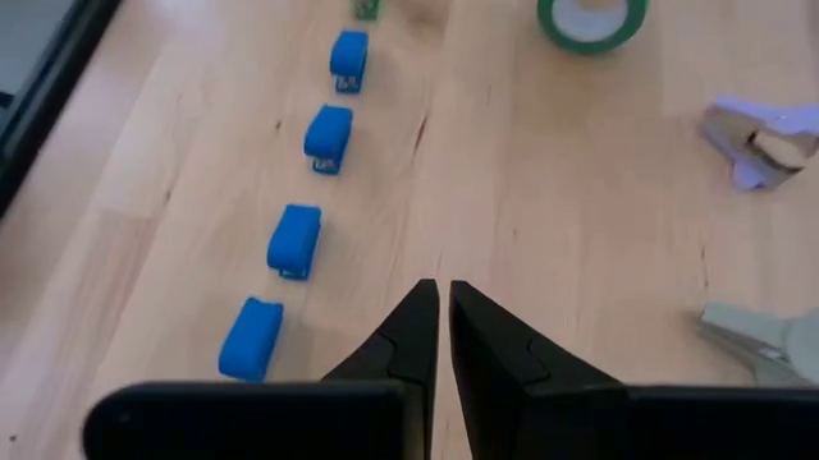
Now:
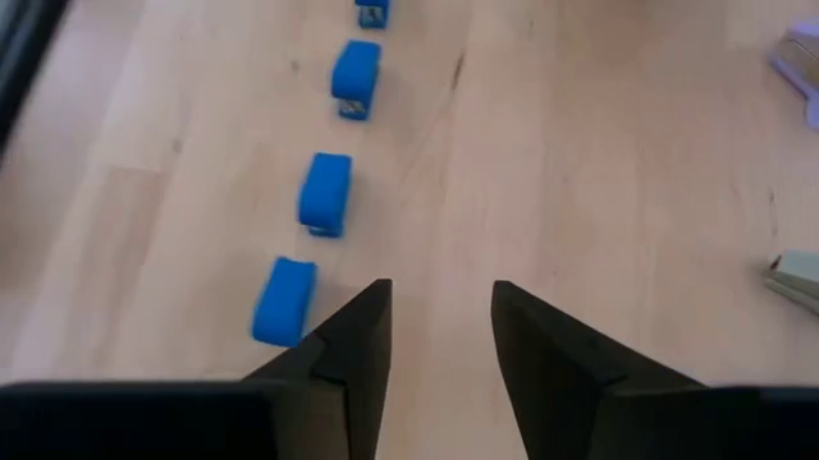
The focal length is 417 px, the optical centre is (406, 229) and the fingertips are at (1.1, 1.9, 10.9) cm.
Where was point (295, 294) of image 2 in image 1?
[260, 332]
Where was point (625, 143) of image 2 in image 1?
[570, 199]
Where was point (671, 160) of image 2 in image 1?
[611, 215]
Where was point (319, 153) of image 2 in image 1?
[291, 204]
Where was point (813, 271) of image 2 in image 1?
[731, 321]
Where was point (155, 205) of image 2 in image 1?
[143, 248]
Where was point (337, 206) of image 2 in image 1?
[305, 252]
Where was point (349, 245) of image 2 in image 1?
[315, 288]
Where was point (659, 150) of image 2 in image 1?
[600, 206]
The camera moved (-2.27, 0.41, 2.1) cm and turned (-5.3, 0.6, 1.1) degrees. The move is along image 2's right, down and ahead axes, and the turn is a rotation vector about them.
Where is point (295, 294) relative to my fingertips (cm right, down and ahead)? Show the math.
Same point in image 1: (260, 332)
Lens distortion: small
Corrected for the turn = (260, 332) rotated by (5.3, -0.6, -1.1) degrees = (259, 295)
Shift in x = 259 - 295 = -36 px
Pixels from centre = 259 - 406 = -147 px
Depth = (focal length * move right - pixels from centre * move ahead) / shift = (417 * (-2.27) - (-147) * 2.1) / (-36) = (-946.59 - (-308.7)) / (-36) = -637.89 / (-36) = 17.7 cm
Right of the camera = (x - centre x) * depth / focal length = (295 - 406) * 17.7 / 417 = -4.7 cm
Down from the camera = (y - centre y) * depth / focal length = (294 - 229) * 17.7 / 417 = 2.8 cm
Offset = (right, down, depth) - fingertips = (-4.7, 2.8, 17.7) - (1.1, 1.9, 10.9) = (-5.8, 0.9, 6.8) cm
Is that point where the fingertips would close? no
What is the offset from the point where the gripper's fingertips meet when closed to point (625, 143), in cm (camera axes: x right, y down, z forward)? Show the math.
Same point in image 1: (570, 199)
Lens distortion: small
Corrected for the turn = (570, 199) rotated by (5.3, -0.6, -1.1) degrees = (566, 157)
Shift in x = 566 - 625 = -59 px
Pixels from centre = 566 - 406 = 160 px
Depth = (focal length * move right - pixels from centre * move ahead) / shift = (417 * (-2.27) - 160 * 2.1) / (-59) = (-946.59 - 336) / (-59) = -1282.59 / (-59) = 21.7 cm
Right of the camera = (x - centre x) * depth / focal length = (625 - 406) * 21.7 / 417 = 11.4 cm
Down from the camera = (y - centre y) * depth / focal length = (143 - 229) * 21.7 / 417 = -4.5 cm
Offset = (right, down, depth) - fingertips = (11.4, -4.5, 21.7) - (1.1, 1.9, 10.9) = (10.3, -6.4, 10.8) cm
Is that point where the fingertips would close? no
